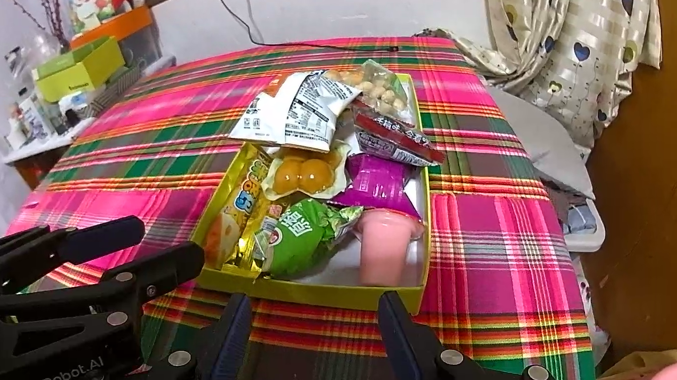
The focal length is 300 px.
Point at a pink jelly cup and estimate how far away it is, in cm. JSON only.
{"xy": [387, 232], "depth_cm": 16.8}
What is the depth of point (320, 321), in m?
0.178
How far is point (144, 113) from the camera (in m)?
0.469
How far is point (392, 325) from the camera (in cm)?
9.4
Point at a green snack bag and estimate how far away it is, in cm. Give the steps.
Location: (310, 228)
Endpoints: (283, 213), (327, 252)
Apparent size = √((327 − 283)² + (252 − 213)²) = 59 px
True size ≈ 3.3 cm
Distance = focal length × true size ÷ apparent size = 300 × 3.3 ÷ 59 = 16.8 cm
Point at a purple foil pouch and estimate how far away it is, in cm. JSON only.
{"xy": [378, 181], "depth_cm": 20.0}
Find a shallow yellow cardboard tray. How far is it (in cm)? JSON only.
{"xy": [230, 279], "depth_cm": 18.2}
